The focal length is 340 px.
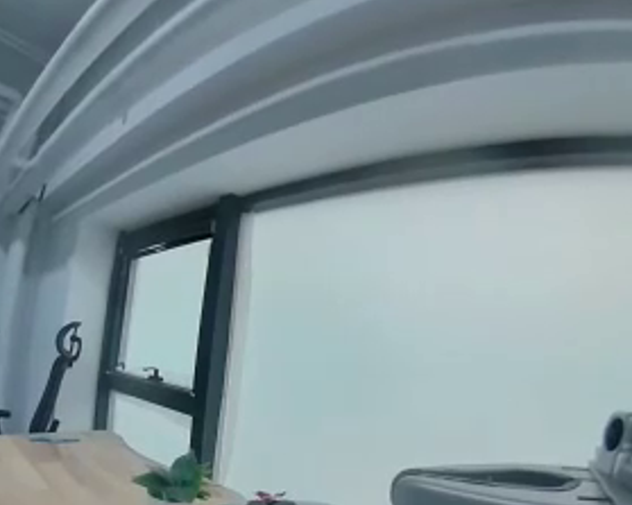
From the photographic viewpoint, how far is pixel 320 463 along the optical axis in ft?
3.33

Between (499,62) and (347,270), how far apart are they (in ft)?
2.48

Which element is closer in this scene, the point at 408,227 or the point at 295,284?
the point at 408,227

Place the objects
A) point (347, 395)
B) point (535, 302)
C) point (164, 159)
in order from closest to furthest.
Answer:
point (535, 302), point (347, 395), point (164, 159)

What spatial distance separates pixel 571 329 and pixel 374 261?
0.63m

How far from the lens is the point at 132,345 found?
65.74 inches

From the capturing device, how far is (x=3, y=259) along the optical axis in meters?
2.01

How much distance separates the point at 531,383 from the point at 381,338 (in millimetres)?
461

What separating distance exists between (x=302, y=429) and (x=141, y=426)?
3.094 feet

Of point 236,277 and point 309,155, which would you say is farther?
point 236,277

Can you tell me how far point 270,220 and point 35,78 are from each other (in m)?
2.31

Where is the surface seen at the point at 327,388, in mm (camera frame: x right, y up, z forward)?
(48, -456, 1100)

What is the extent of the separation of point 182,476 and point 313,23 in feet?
3.92

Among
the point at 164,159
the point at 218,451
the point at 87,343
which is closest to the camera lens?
the point at 218,451

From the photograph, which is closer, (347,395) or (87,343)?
(347,395)

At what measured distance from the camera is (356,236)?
1240 mm

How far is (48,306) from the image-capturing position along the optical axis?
1.70 meters

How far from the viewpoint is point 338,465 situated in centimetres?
98.4

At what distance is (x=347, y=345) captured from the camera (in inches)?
44.15

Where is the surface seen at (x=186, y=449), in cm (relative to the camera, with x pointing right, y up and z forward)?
(-54.9, -84.1, 123.5)

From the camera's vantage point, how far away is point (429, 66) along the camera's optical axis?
2.856 feet

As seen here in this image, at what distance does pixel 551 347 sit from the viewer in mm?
850

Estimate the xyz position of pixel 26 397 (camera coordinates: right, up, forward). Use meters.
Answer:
(-1.989, -0.907, 1.688)
